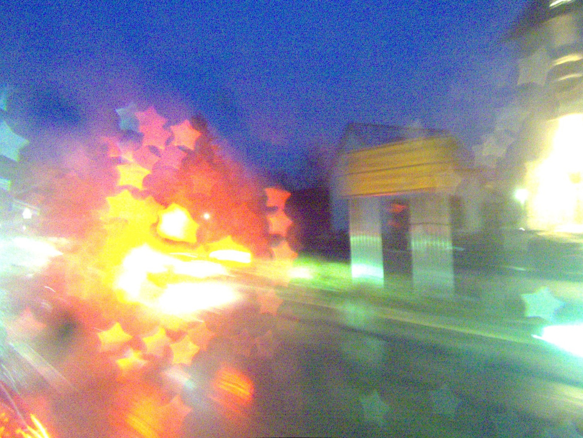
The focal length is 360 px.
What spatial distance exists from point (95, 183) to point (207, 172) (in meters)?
18.8

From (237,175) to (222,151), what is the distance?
7902mm

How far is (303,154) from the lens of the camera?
1893 inches

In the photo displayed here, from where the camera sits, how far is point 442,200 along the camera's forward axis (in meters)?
5.99

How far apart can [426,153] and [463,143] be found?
1.98 ft

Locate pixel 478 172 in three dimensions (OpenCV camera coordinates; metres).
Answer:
(2.92, -0.70, 5.60)

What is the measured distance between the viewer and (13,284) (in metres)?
9.65

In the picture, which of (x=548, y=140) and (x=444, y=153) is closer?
(x=444, y=153)

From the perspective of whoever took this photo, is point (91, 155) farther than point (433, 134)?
No

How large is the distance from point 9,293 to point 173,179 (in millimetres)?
58654

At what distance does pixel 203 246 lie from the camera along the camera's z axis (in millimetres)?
4958

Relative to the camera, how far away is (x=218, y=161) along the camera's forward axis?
6488cm

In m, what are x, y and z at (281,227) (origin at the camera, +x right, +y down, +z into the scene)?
(-1.13, 0.95, 41.88)

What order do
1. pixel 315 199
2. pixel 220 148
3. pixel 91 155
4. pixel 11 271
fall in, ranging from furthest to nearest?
pixel 220 148 > pixel 315 199 > pixel 11 271 > pixel 91 155

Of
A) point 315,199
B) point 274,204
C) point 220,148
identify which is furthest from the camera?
point 220,148

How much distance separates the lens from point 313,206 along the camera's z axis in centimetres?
3027

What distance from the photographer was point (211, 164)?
209 ft

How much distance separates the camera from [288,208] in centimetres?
3500

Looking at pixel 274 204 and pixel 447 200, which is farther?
pixel 274 204

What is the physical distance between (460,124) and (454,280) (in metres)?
2.65

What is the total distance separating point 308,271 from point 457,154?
12.1 feet

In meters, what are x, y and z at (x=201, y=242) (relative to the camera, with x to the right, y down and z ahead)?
(-1.19, 0.31, 4.83)

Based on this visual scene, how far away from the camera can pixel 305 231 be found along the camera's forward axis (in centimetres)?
3199
